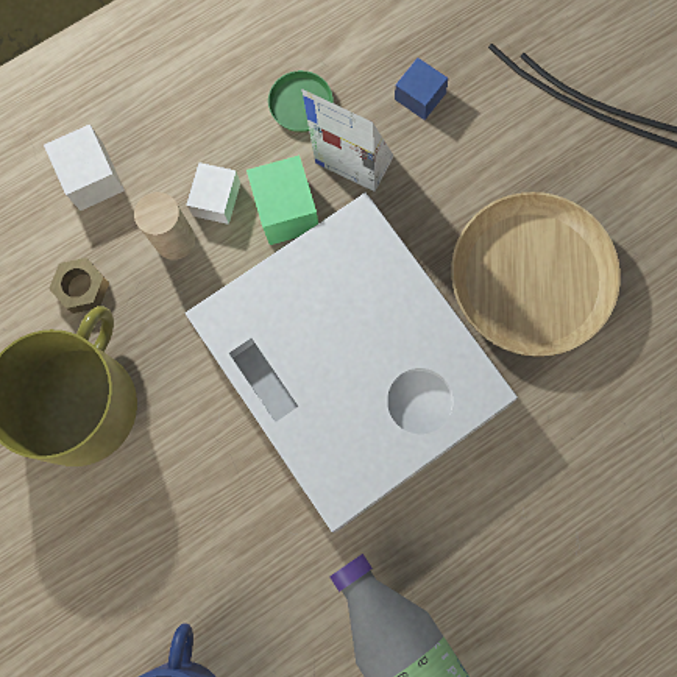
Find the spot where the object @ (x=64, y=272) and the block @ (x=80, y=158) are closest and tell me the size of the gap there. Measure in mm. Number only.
48
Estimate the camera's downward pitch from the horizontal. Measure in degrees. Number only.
79
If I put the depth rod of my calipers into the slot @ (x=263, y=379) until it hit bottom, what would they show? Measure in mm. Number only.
23
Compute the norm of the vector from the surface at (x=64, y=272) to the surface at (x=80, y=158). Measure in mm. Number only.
94
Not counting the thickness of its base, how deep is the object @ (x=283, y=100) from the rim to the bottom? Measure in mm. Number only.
8
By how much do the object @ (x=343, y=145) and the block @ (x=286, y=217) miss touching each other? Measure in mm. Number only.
16
